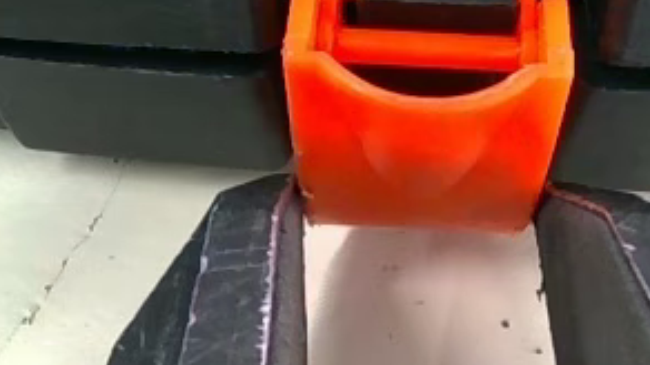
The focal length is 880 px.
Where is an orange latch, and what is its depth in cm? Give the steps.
Location: (430, 110)
Endpoints: (286, 84), (568, 100)
Span in pixels = sqrt((568 - 286)^2 + (100 - 84)^2) = 282 px
True span ≈ 2.7 cm
Depth = focal length * true span / span in pixels = 880 * 2.7 / 282 = 8.4 cm
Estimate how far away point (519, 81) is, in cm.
8.2
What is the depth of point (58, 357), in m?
0.11
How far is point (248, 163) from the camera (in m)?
0.12
